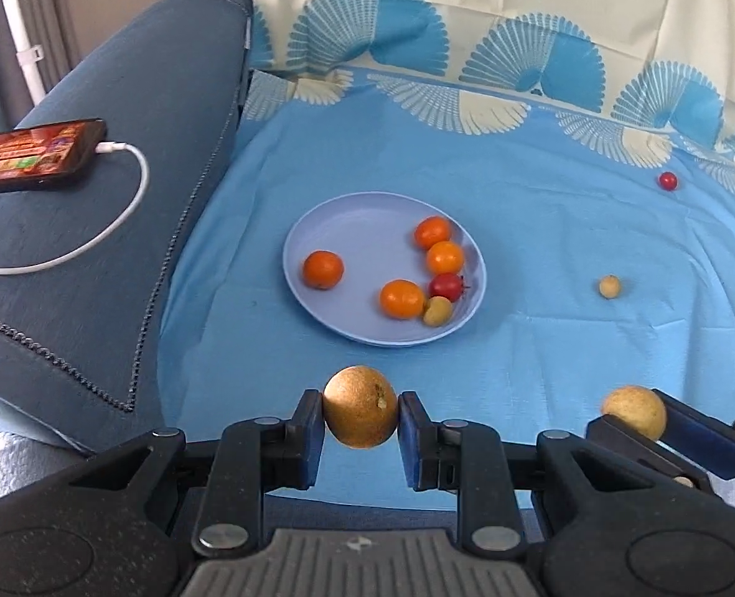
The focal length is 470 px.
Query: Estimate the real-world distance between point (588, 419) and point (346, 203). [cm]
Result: Somewhere around 32.3cm.
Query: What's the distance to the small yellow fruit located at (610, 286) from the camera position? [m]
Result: Estimated at 0.452m.
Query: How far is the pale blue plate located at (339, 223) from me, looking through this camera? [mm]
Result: Roughly 476mm from the viewpoint.
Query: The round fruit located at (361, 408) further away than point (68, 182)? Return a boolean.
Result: false
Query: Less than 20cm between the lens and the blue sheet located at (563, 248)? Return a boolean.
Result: false
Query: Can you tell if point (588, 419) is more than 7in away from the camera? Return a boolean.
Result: true
